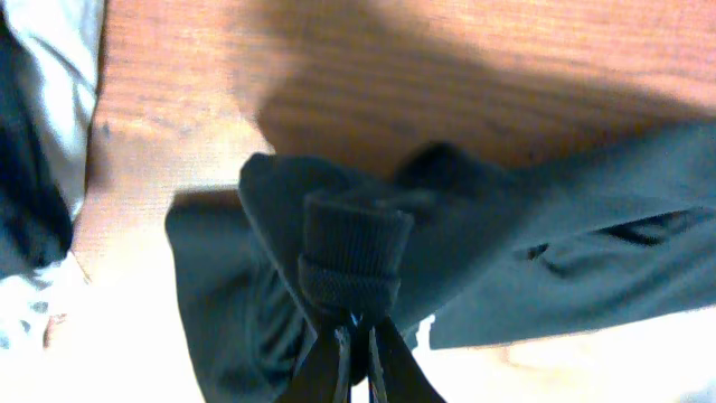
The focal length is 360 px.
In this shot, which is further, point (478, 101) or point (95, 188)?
point (478, 101)

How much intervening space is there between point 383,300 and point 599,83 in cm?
32.4

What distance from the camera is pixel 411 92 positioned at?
0.930 ft

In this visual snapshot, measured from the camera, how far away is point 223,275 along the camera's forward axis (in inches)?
11.30

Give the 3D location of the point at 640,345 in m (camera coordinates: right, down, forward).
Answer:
(0.316, 0.161, 0.405)

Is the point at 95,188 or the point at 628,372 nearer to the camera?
the point at 95,188

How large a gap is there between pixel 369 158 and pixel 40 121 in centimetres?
20.8

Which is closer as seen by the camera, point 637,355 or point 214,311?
point 214,311

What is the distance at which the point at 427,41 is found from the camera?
27.6 cm

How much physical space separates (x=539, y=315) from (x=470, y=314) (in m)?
0.07

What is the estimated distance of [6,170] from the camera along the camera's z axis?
180 millimetres

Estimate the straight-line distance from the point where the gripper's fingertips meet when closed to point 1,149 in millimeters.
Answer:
206

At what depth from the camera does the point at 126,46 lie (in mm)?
238

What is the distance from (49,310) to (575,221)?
415 mm

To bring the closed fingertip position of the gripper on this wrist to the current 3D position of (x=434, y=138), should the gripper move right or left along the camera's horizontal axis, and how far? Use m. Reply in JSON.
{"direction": "right", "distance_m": 0.061}

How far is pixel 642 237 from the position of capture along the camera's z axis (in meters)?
0.34

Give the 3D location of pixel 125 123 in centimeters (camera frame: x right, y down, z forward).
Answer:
(-16.3, -5.4, 25.0)

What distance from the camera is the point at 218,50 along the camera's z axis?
0.25 m

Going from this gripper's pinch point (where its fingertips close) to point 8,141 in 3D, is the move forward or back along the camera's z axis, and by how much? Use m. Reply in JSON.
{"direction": "forward", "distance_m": 0.087}

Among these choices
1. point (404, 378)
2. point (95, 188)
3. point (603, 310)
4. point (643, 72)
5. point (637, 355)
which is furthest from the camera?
point (637, 355)

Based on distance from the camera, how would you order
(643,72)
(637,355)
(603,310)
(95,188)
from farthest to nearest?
(637,355) > (603,310) > (643,72) > (95,188)

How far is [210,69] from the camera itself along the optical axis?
0.826 ft

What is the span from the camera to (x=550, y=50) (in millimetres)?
298

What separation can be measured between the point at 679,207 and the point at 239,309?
404mm

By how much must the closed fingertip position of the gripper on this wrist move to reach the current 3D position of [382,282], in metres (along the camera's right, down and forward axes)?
(0.007, -0.013, 0.001)

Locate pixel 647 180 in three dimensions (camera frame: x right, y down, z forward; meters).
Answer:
(0.251, -0.019, 0.315)

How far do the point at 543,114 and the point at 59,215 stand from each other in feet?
1.16
